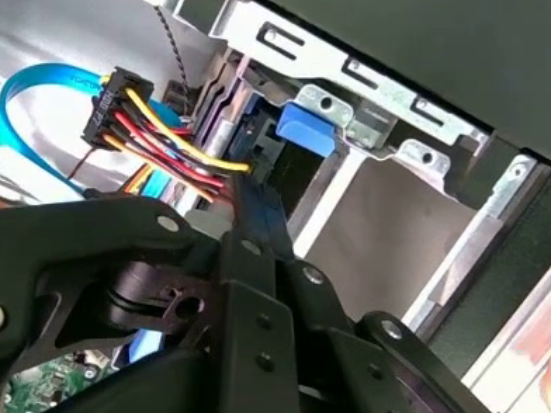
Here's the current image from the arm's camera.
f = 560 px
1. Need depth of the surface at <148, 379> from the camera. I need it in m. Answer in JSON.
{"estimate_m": 0.078}
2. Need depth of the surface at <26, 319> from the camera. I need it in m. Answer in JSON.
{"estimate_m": 0.070}
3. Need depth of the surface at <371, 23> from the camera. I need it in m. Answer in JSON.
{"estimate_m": 0.142}
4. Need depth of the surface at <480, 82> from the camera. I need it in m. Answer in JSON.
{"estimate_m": 0.153}
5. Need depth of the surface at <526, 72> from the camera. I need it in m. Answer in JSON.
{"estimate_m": 0.154}
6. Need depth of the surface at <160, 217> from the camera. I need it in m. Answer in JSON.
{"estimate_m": 0.114}
